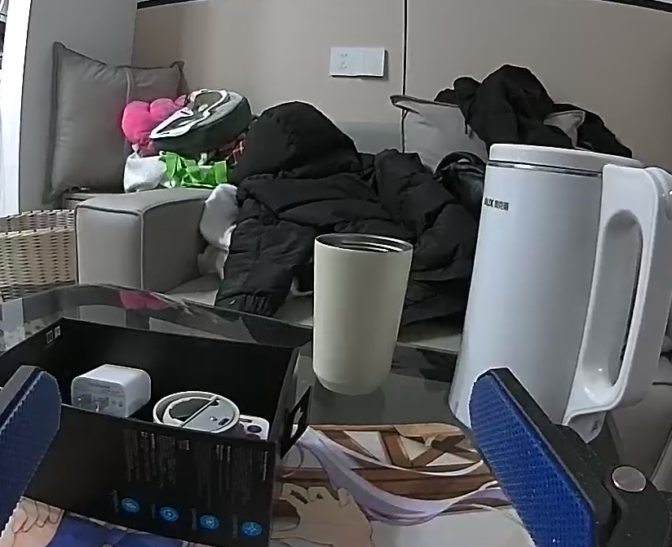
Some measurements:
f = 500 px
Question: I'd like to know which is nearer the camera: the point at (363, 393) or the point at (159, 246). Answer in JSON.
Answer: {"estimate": "point at (363, 393)"}

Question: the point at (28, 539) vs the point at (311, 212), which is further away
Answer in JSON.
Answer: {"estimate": "point at (311, 212)"}

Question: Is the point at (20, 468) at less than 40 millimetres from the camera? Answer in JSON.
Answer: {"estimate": false}

